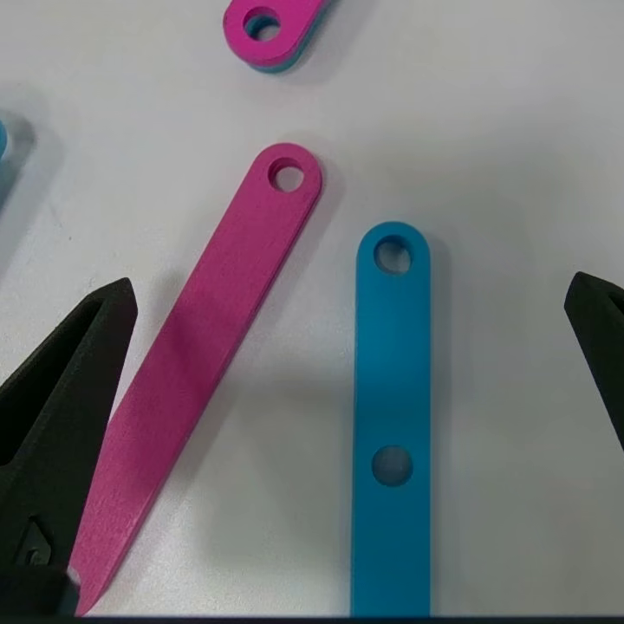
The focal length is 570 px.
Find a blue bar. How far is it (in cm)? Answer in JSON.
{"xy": [393, 416], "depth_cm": 13.4}
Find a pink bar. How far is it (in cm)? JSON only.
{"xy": [208, 347], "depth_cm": 13.9}
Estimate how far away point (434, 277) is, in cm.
14.5
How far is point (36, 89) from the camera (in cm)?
15.3
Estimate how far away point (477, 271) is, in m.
0.144
